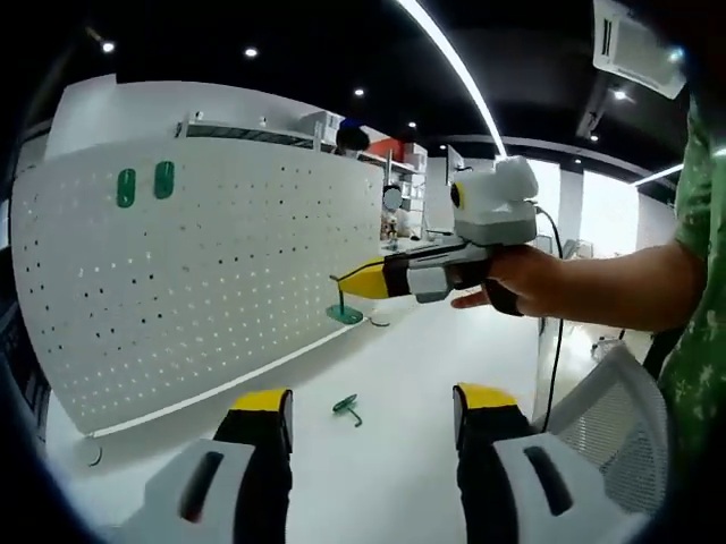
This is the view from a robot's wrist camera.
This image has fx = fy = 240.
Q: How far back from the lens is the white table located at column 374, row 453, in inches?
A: 9.4 in or so.
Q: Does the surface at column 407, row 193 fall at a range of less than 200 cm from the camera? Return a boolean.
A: False
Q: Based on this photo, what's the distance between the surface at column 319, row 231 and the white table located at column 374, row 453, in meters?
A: Around 0.359 m.
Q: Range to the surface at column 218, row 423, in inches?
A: Estimated at 9.5 in.
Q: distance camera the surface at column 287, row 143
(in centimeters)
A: That's 250.1 cm.
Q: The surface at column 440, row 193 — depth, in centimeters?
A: 524.5 cm from the camera.
